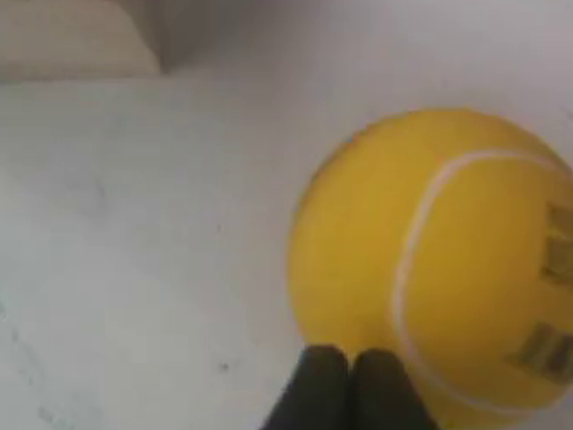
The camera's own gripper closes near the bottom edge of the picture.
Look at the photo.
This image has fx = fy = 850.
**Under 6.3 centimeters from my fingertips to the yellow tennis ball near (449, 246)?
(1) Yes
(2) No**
1

